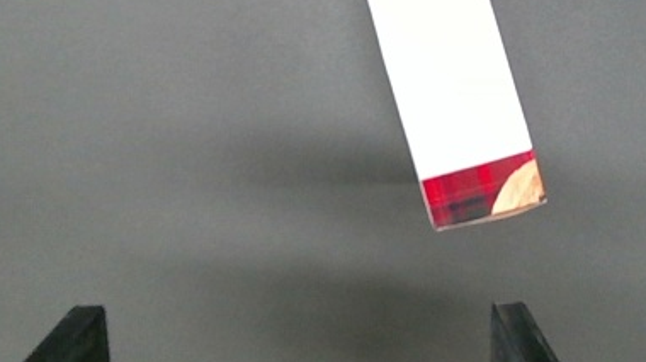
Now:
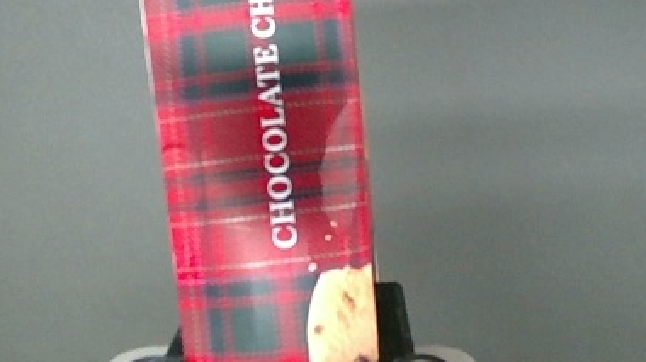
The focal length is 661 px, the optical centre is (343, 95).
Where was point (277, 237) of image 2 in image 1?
moved
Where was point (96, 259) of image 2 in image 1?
[299, 221]
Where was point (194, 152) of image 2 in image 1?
moved
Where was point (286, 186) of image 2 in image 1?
moved
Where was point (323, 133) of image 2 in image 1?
moved
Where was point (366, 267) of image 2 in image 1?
moved
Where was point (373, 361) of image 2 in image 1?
moved
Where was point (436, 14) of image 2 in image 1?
out of view
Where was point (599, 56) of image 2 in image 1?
out of view
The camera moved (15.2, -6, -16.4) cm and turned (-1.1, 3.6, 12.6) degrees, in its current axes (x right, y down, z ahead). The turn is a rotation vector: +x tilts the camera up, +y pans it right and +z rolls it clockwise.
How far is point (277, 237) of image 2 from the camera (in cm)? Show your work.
Same point in image 1: it moved, so can't triangulate
Depth ≈ 11.8 cm
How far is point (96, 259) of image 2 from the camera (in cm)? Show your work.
Same point in image 1: (299, 221)
Lens distortion: small
With the camera's turn undone = (299, 221) rotated by (1.1, -3.6, -12.6) degrees = (285, 220)
Parallax in x = 285 − 96 = 189 px
Pixels from centre = 285 − 343 = -58 px
Depth = (focal length × move right − pixels from centre × move ahead) ÷ parallax = (661 × 15.2 − (-58) × (-16.4)) ÷ 189 = (10047.2 − 951.2) ÷ 189 = 9096 ÷ 189 = 48.1 cm
